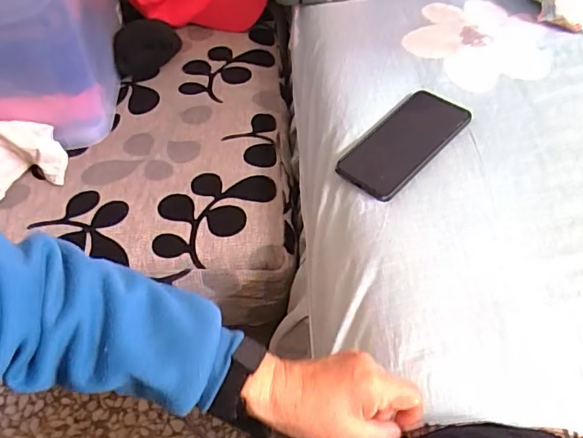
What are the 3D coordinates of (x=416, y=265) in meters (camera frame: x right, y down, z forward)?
(0.124, 0.046, 0.509)

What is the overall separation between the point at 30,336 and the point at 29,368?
1.09 inches

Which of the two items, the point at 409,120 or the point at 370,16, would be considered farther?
the point at 370,16

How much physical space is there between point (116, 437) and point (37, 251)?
66.1 centimetres

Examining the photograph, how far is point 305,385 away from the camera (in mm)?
392

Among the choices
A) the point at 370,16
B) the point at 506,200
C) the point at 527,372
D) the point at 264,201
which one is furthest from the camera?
the point at 370,16

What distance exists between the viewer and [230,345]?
39.7 cm

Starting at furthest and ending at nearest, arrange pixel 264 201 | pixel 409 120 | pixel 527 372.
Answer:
pixel 264 201, pixel 409 120, pixel 527 372

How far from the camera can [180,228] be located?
2.157 ft

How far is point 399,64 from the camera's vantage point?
679 mm

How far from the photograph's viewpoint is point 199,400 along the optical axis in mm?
381

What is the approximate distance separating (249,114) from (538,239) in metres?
0.45

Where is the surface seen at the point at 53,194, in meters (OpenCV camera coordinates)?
(-0.324, -0.033, 0.702)

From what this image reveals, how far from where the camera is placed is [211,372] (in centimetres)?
37.9

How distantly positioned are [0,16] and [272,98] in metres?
0.39

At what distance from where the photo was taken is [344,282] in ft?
1.75

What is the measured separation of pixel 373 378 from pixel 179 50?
2.236 feet

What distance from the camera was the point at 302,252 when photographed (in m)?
0.67

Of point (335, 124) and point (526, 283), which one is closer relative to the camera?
point (526, 283)

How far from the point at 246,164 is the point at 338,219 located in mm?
198

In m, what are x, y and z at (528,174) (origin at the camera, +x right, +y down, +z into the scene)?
(0.260, -0.049, 0.566)

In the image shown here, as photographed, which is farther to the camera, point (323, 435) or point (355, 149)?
point (355, 149)

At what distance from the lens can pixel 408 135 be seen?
60.2 cm
